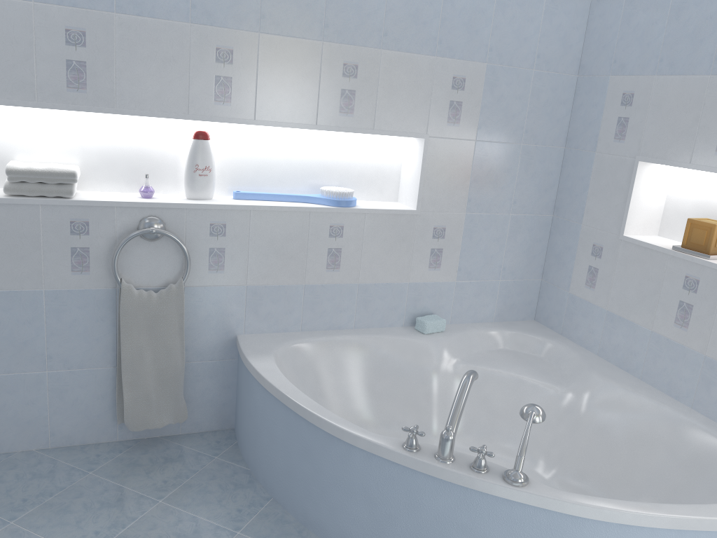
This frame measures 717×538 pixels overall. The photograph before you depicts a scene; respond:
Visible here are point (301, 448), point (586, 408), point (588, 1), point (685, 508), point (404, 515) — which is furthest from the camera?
point (588, 1)

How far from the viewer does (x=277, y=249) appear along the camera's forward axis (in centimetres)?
261

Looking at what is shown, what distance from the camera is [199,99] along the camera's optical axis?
233 cm

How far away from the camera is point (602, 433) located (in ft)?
8.10

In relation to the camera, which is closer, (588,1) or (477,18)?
(477,18)

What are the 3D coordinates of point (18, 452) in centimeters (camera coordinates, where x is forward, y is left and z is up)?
(244, 134, -72)

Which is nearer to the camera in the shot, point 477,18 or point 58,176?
point 58,176

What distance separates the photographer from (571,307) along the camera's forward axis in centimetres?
297

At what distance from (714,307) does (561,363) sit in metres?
0.75

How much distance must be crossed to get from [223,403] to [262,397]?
460 mm

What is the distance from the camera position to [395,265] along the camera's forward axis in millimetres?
2837

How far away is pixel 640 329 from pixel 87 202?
2249 mm

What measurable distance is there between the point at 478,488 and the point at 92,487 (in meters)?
1.42

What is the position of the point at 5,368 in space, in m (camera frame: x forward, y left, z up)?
(2.34, 1.33, -0.37)

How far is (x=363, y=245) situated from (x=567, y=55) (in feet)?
4.24

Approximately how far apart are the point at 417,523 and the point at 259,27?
6.01ft

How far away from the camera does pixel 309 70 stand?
245cm

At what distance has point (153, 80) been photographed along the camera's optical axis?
7.41ft

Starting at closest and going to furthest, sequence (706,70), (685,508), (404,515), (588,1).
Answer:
(685,508) → (404,515) → (706,70) → (588,1)

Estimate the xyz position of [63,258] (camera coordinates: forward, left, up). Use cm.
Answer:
(231, 110, 4)

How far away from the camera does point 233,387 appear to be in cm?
271

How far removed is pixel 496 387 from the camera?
9.07 ft

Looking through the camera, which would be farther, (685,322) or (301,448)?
(685,322)
